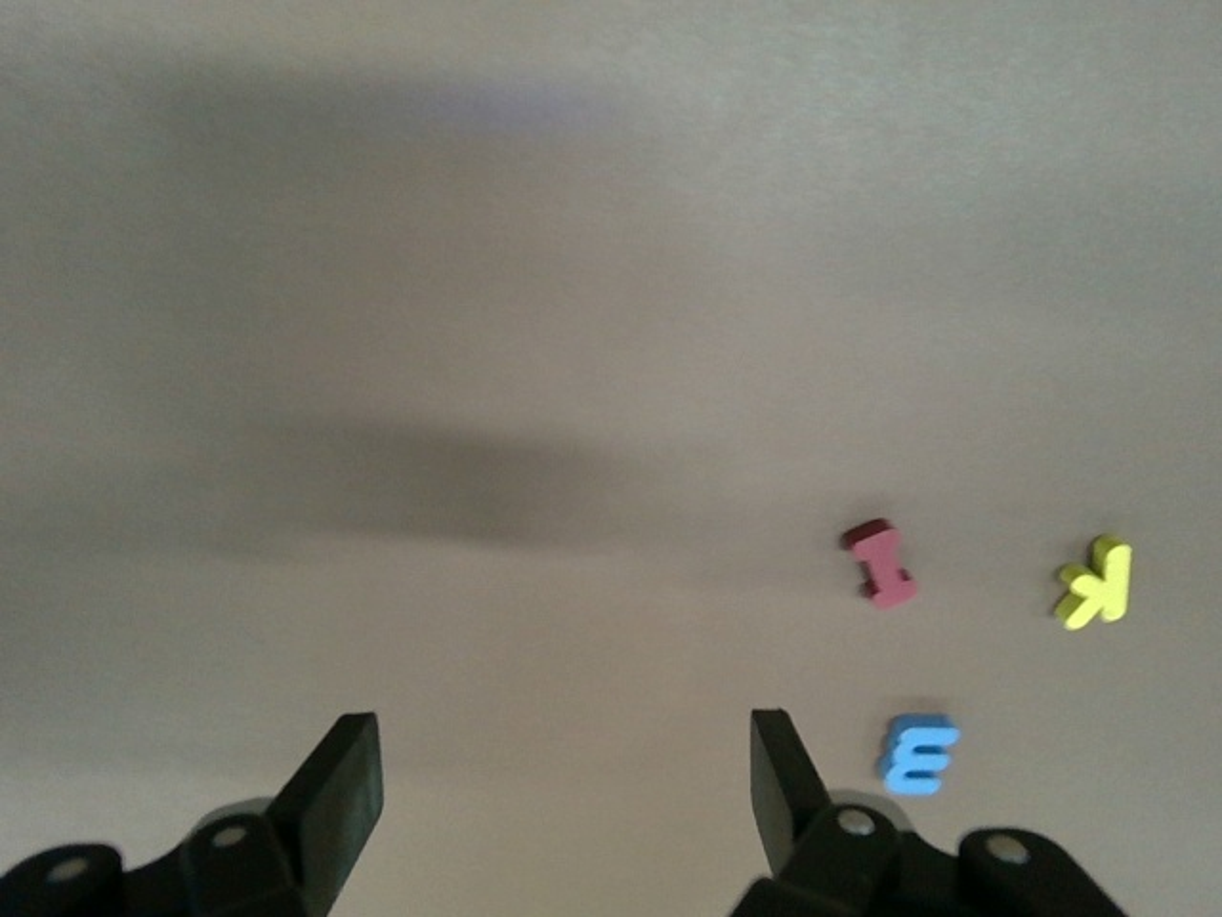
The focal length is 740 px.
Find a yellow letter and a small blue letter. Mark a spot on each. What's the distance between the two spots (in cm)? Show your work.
Yellow letter: pixel (1098, 583), depth ≈ 26.5 cm
Small blue letter: pixel (917, 755), depth ≈ 29.6 cm
Offset in the image plane ≈ 9.1 cm
Depth offset = 29.6 - 26.5 = 3.1 cm
Distance = sqrt(offset in the image plane^2 + depth offset^2) = sqrt(9.1^2 + 3.1^2) = 9.6 cm
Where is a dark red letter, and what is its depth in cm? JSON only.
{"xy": [883, 562], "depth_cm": 25.5}
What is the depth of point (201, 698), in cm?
26.9
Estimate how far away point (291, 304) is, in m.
0.211
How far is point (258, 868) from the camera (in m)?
0.099
